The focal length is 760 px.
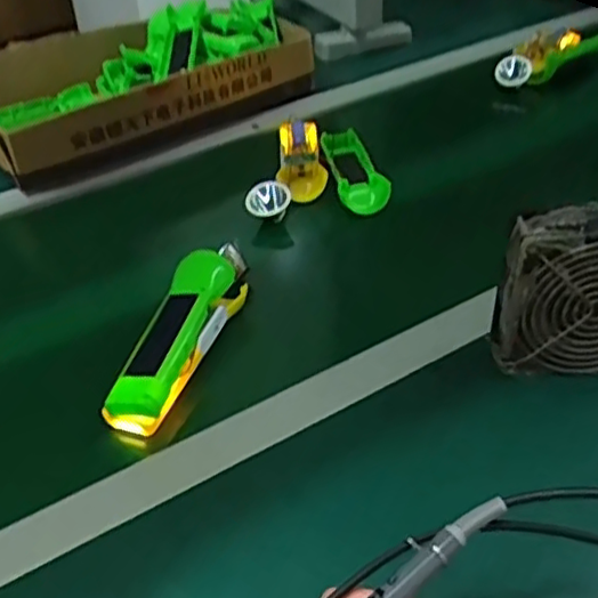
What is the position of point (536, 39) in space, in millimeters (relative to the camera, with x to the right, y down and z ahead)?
(333, -363, 1083)

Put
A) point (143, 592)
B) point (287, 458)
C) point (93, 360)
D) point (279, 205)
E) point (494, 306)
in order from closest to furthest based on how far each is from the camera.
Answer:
point (143, 592) < point (287, 458) < point (494, 306) < point (279, 205) < point (93, 360)

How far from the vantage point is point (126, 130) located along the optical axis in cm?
87.4

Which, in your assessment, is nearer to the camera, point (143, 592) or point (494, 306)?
point (143, 592)

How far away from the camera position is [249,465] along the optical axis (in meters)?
0.519

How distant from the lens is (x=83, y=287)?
0.901 m

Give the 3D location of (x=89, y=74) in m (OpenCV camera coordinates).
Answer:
(-0.268, -0.287, 0.998)

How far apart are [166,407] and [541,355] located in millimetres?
273

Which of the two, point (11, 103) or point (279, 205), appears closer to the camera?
point (279, 205)

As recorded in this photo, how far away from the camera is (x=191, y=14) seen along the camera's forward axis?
3.253ft

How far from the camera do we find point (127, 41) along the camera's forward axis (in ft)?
3.362

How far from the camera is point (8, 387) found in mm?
977

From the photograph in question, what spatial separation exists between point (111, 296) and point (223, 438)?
1.369 ft

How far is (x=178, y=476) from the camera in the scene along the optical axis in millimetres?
510

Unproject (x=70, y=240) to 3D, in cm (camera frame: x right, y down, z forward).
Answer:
(-25.9, -6.6, 87.1)

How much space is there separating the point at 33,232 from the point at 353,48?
1.731ft

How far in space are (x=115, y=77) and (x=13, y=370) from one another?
0.398 m

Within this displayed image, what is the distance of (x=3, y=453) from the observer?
999mm

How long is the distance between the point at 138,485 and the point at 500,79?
795 mm

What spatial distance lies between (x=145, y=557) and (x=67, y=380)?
1.727ft

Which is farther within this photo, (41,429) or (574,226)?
(41,429)

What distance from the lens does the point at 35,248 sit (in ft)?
2.909

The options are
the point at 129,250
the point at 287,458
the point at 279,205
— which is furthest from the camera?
the point at 129,250
